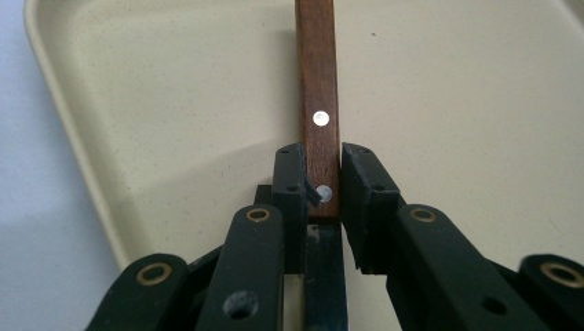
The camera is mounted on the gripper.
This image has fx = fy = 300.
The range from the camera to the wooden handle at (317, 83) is 10.1 cm.
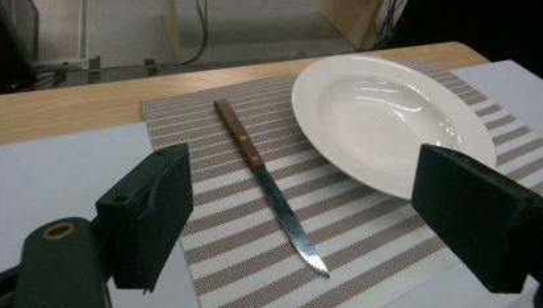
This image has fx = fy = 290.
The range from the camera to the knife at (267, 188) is 25.1 cm.
